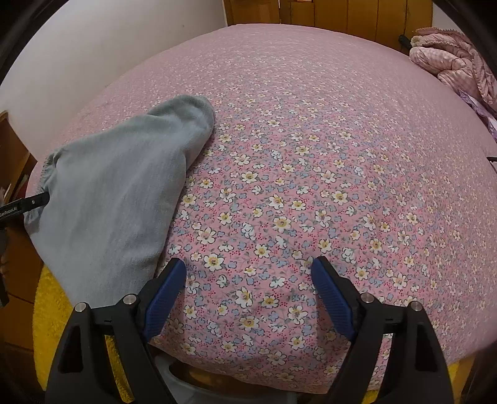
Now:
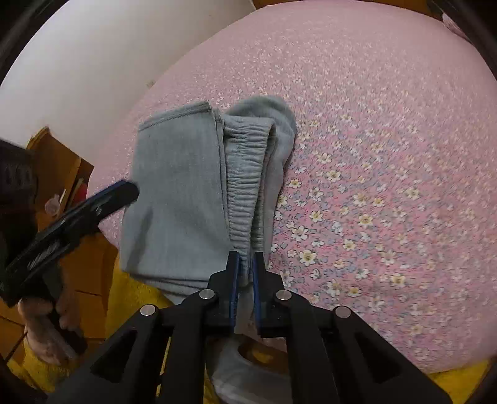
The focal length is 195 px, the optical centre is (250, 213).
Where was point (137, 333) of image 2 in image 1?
on the gripper
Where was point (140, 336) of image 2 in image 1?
on the gripper
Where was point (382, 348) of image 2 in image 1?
on the gripper
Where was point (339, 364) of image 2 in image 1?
on the gripper
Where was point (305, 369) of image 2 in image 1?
on the gripper
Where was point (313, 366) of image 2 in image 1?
on the gripper
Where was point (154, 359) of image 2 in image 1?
on the gripper
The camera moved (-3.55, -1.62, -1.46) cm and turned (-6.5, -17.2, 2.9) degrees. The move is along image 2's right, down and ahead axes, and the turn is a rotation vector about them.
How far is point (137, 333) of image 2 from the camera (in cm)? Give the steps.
Match in image 1: it moves with the camera, so can't triangulate
Depth ≈ 5.2 cm
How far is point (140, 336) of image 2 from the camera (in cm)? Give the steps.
Match in image 1: it moves with the camera, so can't triangulate
Depth ≈ 5.1 cm
